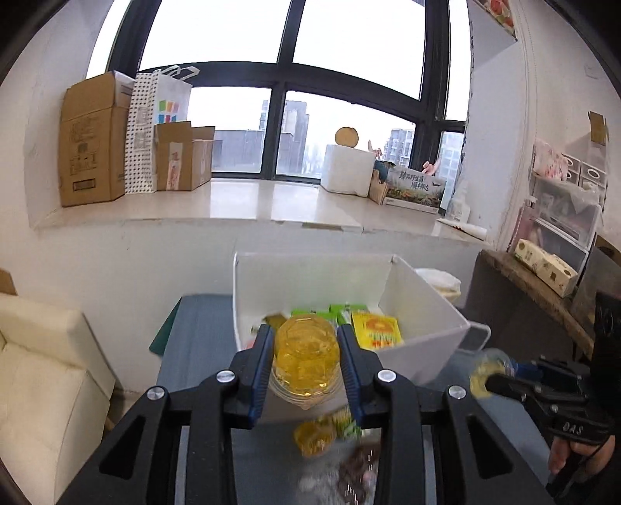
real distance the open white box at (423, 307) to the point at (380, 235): 23.1cm
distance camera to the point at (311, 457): 20.2cm
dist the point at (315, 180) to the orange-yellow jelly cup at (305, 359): 98.7cm
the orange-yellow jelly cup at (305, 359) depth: 10.2cm
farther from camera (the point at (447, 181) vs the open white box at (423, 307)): the point at (447, 181)
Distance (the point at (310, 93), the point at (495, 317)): 133.5cm
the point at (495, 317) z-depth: 88.4cm
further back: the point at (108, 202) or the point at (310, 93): the point at (310, 93)
